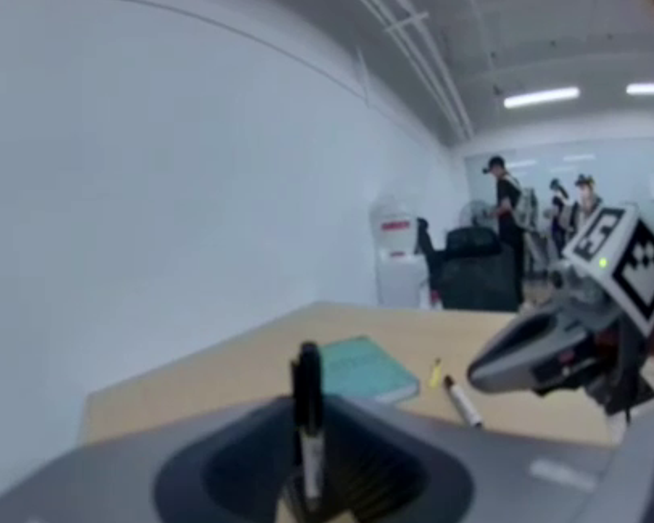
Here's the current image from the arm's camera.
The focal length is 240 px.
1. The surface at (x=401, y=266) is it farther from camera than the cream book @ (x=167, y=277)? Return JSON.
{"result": null}
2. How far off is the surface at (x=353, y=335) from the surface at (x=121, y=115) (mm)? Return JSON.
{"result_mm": 996}
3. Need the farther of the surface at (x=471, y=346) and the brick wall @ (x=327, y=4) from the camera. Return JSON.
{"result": null}
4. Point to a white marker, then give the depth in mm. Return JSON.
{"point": [461, 401], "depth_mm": 348}
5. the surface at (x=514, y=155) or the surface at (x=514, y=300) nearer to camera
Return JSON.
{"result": "surface at (x=514, y=300)"}
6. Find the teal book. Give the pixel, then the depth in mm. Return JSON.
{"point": [351, 369], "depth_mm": 472}
